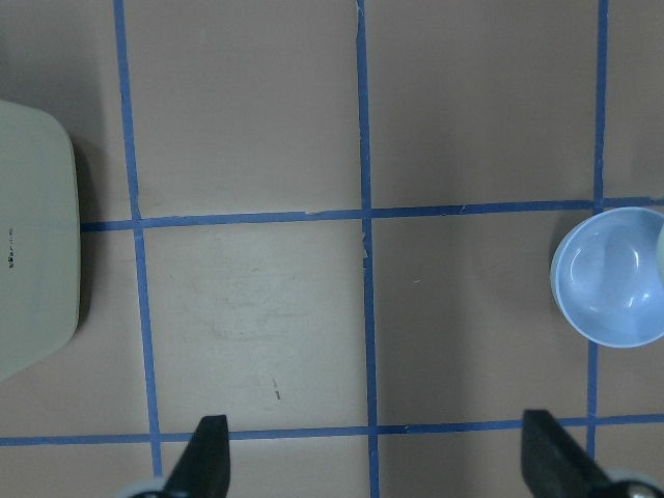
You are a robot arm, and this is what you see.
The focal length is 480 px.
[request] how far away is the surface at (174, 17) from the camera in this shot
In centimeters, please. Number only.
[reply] 48.0
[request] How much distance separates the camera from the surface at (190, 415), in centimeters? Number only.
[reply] 53.1
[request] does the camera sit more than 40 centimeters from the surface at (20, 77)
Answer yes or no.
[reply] yes
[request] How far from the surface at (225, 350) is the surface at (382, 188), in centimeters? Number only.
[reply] 24.2
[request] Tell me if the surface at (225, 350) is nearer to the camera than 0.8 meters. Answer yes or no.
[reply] yes
